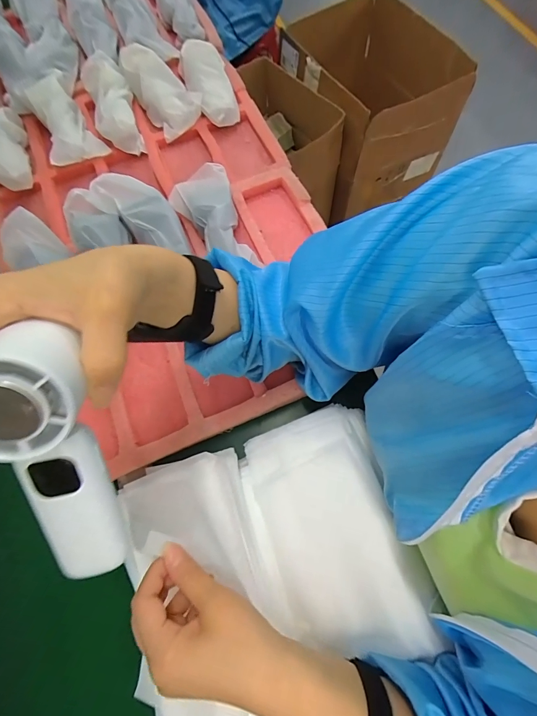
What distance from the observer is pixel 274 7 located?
1.019m

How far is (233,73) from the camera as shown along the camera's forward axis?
0.599 m

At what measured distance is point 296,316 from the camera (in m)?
0.292

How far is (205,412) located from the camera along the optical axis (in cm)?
40.7

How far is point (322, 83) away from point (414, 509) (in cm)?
111.0

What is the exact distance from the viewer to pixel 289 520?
0.359m

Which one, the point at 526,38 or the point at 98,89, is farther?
the point at 526,38

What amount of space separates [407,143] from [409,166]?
124 mm

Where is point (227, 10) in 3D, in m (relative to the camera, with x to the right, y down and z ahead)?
(-0.115, -0.970, 0.961)

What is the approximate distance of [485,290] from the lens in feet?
0.557

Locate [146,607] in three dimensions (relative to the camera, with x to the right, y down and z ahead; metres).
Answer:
(-0.087, 0.177, 0.245)

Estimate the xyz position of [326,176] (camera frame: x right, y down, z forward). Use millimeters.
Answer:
(181, -570, 1079)

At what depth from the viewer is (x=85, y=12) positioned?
0.590 meters

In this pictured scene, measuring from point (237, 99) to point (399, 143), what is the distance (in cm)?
64.4

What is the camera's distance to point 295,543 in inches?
13.82

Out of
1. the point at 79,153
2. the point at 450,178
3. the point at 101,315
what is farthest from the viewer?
the point at 79,153

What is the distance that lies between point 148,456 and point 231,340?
0.185m

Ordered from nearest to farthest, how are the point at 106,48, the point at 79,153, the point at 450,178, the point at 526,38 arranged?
the point at 450,178
the point at 79,153
the point at 106,48
the point at 526,38

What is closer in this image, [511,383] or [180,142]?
[511,383]

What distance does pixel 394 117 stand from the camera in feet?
3.011

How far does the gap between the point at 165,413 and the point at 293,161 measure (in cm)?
89.2

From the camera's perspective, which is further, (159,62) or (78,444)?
(159,62)

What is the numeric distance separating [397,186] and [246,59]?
0.644m
